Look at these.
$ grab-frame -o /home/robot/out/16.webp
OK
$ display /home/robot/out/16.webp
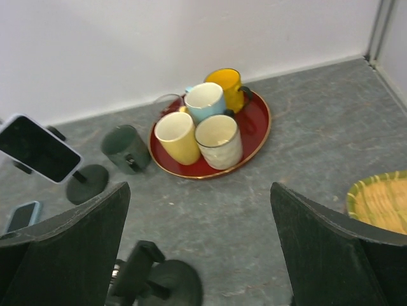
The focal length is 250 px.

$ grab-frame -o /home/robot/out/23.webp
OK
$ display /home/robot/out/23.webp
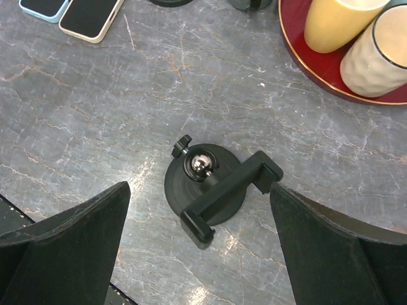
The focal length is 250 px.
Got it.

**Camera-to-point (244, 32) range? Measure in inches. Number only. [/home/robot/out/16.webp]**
24.8

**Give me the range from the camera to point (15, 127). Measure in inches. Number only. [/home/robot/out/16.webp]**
16.6

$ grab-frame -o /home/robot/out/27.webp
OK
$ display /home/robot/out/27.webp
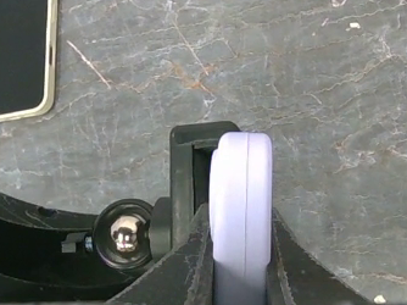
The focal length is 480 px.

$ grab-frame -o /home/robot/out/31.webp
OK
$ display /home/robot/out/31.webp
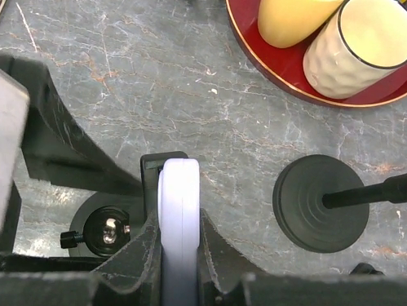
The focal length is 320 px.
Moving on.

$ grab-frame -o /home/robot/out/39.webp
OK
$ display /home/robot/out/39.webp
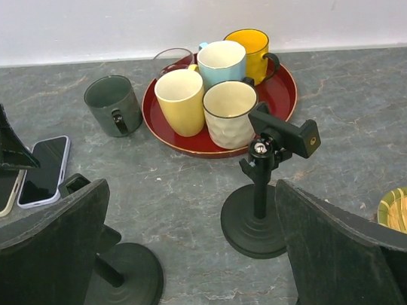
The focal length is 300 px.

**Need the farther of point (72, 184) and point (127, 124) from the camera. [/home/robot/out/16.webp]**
point (127, 124)

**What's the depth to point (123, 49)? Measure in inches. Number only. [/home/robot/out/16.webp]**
26.3

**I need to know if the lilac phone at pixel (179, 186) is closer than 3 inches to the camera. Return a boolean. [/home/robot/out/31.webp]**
false

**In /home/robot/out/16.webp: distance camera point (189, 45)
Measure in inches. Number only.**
25.9

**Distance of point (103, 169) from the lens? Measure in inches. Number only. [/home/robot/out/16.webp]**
24.6

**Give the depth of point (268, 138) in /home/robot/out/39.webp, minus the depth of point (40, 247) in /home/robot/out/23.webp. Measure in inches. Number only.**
9.2

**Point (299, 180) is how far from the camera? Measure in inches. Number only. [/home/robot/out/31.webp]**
14.2

